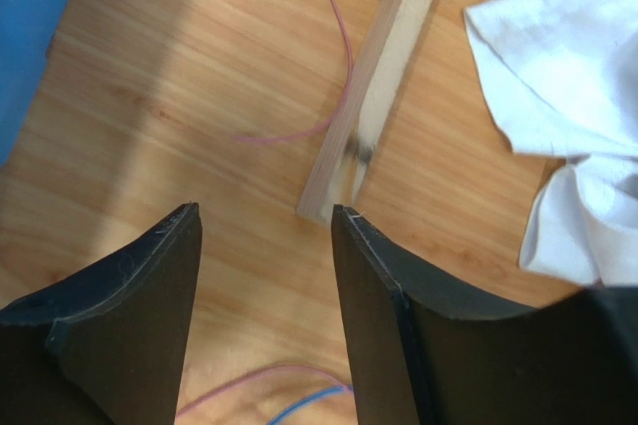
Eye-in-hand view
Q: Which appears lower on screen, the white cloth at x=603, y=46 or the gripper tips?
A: The gripper tips
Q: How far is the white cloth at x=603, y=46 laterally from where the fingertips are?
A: Right: 14.1 cm
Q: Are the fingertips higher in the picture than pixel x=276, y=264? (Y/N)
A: Y
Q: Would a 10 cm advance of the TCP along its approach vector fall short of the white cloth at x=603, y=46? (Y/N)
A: N
